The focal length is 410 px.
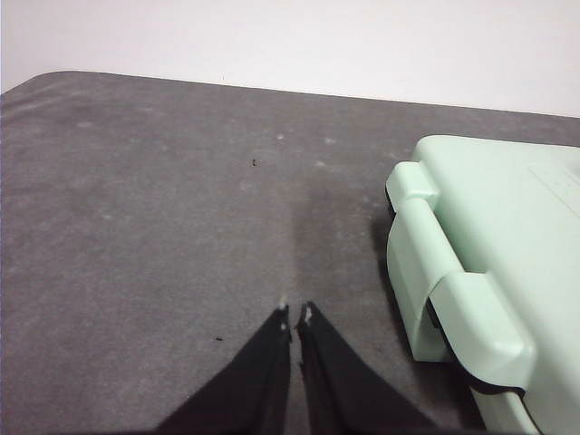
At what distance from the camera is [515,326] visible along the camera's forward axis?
0.176 m

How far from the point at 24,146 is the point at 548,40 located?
0.748 m

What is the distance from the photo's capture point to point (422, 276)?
0.745ft

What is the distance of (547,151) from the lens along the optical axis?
329mm

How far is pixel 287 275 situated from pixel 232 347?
76 mm

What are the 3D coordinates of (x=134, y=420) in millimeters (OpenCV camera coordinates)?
(-81, 102, 207)

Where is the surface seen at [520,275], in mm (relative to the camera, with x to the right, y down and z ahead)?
(105, 27, 194)

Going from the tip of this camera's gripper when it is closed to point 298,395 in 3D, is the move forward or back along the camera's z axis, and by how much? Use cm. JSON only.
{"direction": "forward", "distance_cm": 10.6}

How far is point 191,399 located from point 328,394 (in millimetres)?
25

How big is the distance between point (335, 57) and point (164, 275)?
19.87 inches

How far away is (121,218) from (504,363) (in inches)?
11.65

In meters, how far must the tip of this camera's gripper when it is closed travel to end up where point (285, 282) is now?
0.179

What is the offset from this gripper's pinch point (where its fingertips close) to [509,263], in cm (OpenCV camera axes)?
(10.3, -0.7, 7.9)

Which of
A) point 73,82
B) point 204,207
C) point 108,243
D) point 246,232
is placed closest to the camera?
point 108,243

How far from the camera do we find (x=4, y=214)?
1.094ft

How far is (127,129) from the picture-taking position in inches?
19.48

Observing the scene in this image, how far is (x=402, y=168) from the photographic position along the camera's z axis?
0.302 m

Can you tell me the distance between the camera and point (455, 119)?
2.151 feet

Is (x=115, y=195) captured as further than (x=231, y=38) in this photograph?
No

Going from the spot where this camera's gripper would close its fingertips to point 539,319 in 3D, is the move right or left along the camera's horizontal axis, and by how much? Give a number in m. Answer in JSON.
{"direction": "right", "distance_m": 0.101}

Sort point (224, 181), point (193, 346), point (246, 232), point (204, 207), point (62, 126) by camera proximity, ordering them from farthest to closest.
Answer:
point (62, 126), point (224, 181), point (204, 207), point (246, 232), point (193, 346)

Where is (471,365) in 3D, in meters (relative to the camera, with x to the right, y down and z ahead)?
(0.075, 0.064, 0.178)

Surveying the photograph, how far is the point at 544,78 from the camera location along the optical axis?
0.690 m

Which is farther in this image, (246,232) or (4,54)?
(4,54)

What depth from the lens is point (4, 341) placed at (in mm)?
236

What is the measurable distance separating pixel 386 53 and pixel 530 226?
511 millimetres

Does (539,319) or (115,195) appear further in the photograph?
(115,195)
